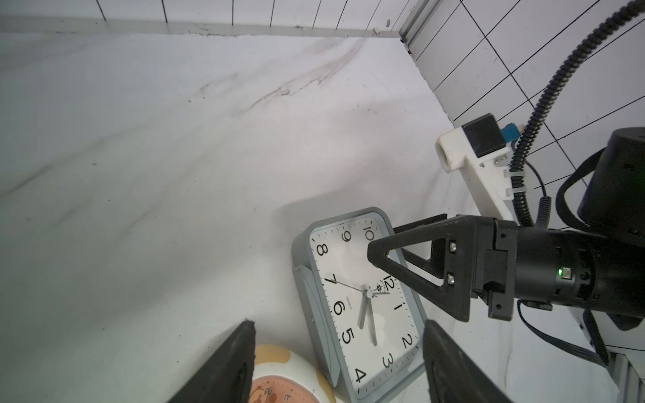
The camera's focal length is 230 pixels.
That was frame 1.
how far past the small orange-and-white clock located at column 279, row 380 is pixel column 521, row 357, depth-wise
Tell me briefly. by 0.146 meters
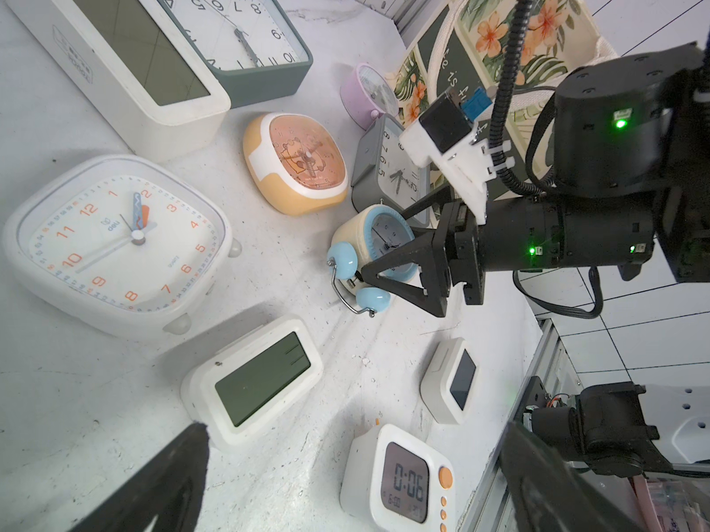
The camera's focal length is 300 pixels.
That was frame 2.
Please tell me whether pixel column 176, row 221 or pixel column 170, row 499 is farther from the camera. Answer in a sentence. Pixel column 176, row 221 is deeper.
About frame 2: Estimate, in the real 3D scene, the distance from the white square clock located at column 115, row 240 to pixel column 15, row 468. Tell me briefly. Around 0.110 meters.
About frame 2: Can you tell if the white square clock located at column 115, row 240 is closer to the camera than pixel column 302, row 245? yes
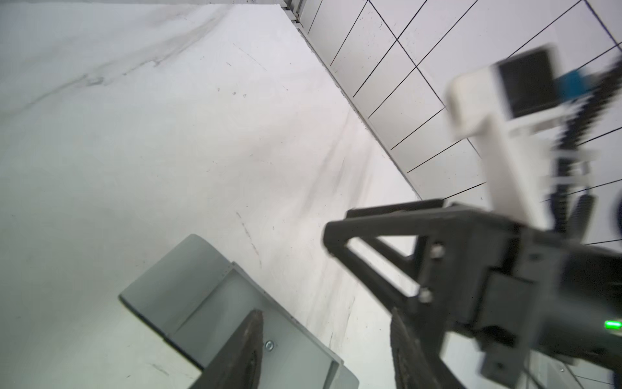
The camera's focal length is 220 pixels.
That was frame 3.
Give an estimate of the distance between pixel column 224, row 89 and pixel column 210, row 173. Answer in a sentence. The distance is about 0.109 meters.
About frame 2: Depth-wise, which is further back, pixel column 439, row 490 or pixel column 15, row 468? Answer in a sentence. My answer is pixel column 439, row 490.
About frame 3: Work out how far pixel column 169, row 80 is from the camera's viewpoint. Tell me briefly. Maybe 0.235 meters.
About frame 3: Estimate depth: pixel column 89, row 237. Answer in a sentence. I'd estimate 0.164 meters.
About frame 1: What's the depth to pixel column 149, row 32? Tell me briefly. Approximately 0.236 meters.
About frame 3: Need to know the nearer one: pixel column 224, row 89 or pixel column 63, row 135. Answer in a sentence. Pixel column 63, row 135 is the nearer one.
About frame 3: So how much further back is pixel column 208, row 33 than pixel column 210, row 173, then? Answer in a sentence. Depth difference is 0.058 meters.
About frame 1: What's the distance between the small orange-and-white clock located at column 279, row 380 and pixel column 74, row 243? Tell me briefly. Around 0.169 meters.
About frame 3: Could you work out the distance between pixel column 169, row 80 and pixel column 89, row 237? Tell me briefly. About 0.162 meters, straight-line.
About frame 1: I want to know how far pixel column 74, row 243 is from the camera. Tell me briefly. Roughly 0.159 meters from the viewpoint.
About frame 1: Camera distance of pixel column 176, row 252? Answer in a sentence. It's roughly 0.182 meters from the lens.
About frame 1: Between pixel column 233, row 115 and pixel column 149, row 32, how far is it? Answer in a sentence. They're about 0.116 meters apart.
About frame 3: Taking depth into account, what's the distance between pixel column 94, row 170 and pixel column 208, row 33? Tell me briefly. Best guess: 0.207 meters.
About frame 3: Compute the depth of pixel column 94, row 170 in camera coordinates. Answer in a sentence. Pixel column 94, row 170 sits about 0.178 meters away.
